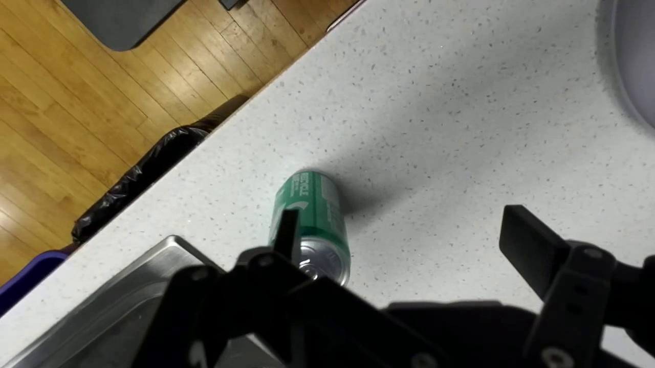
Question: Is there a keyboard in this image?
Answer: Nope.

Question: What's the camera depth reading for pixel (x=438, y=278)? Measure in m.
Answer: 0.372m.

Question: At which pixel can you see a black bag, and how far away, in m?
Answer: (x=138, y=179), 0.687m

